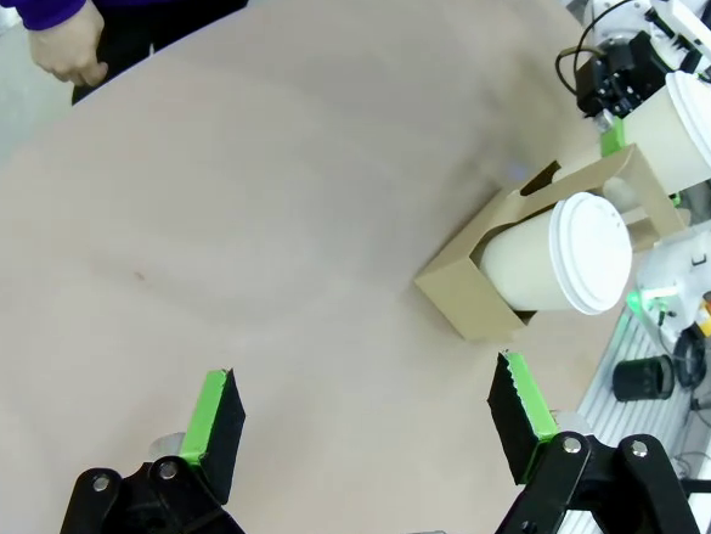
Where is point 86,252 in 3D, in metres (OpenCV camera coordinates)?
(-0.227, -0.012, 0.325)

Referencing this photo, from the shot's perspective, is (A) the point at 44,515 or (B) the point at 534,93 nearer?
(A) the point at 44,515

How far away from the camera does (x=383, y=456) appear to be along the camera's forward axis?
37.3 cm

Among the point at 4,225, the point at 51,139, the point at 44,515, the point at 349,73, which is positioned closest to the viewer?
the point at 44,515

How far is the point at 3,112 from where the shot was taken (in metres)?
1.076

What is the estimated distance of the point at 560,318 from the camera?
1.617ft

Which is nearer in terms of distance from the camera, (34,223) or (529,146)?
(34,223)

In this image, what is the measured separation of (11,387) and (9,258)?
4.33 inches

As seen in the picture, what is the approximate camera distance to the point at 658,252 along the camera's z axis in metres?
0.791

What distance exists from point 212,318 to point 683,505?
1.129 feet

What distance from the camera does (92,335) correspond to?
311 millimetres

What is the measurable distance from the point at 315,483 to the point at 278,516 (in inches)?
1.69

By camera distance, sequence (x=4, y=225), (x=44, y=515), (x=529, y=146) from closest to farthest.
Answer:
(x=44, y=515) → (x=4, y=225) → (x=529, y=146)

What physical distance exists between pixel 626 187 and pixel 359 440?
12.23 inches

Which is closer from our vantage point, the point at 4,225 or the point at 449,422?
the point at 4,225

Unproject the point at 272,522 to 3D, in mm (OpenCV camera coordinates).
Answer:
(-68, 214, 323)

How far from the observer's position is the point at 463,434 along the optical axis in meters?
0.407

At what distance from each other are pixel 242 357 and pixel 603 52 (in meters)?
0.457

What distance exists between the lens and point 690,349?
860 mm

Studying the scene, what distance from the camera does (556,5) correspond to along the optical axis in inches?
28.68

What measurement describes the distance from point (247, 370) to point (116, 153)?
0.230 meters

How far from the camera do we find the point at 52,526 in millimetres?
253

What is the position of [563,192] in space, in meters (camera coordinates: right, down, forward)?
(0.163, -0.058, 0.317)
